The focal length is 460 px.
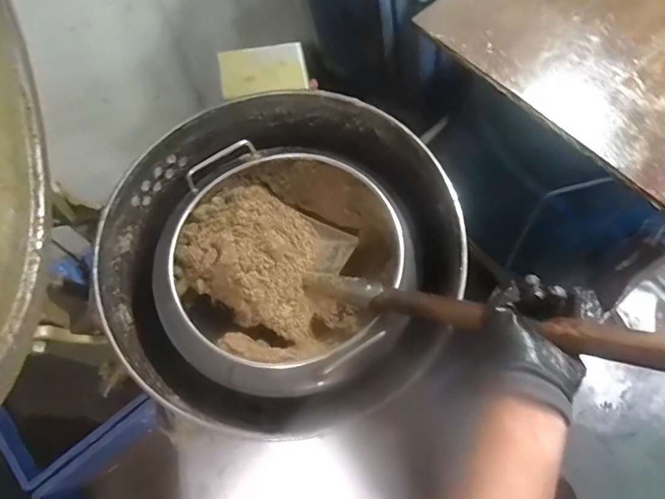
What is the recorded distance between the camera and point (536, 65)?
2.240 ft

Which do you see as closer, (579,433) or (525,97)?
(525,97)

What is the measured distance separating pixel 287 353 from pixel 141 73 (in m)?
0.864

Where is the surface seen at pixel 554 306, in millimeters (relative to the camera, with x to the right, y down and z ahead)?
(214, 55, 445)

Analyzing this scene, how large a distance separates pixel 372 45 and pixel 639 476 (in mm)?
1296

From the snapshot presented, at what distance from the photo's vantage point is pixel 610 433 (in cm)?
124.9

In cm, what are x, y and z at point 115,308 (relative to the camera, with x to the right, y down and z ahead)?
(-28.9, 7.9, 61.4)

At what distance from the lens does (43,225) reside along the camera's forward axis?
51.3cm

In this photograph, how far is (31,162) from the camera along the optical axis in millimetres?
509

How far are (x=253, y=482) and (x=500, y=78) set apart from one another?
2.097 feet

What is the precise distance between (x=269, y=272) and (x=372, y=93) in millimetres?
728

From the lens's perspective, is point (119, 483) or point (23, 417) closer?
point (119, 483)

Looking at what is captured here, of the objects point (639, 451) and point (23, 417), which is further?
point (23, 417)

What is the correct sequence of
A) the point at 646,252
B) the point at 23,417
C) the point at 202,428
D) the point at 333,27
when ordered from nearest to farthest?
the point at 202,428 → the point at 646,252 → the point at 333,27 → the point at 23,417

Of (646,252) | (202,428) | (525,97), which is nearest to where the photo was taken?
(202,428)

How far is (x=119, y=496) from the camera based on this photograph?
1.197 m

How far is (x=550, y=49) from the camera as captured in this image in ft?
2.259

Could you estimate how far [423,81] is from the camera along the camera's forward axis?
39.66 inches

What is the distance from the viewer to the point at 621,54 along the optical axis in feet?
2.289

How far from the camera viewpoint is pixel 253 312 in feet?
2.114

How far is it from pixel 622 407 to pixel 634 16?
102.1 centimetres

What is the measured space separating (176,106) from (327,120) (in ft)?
2.128

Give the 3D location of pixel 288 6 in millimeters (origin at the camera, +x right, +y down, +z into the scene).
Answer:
(-113, -621, 1182)
